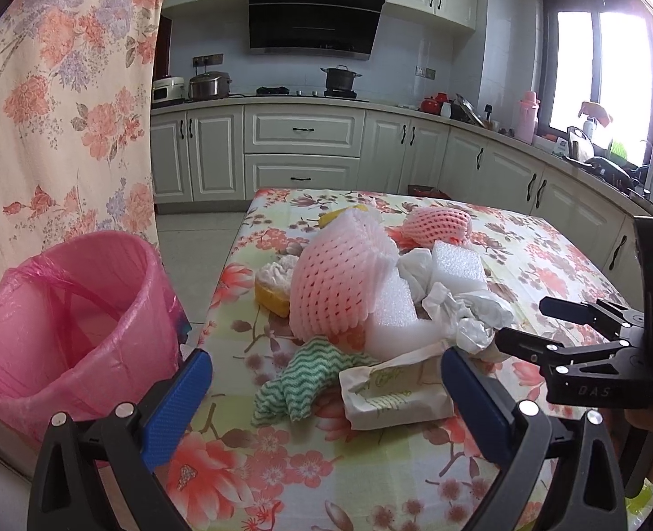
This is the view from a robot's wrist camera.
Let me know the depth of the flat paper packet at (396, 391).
7.2 inches

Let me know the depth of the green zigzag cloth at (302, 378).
7.2 inches

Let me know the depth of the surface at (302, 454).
6.4 inches

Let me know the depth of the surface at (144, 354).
6.3 inches

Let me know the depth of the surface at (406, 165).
67.2 inches

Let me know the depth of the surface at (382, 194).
22.8 inches

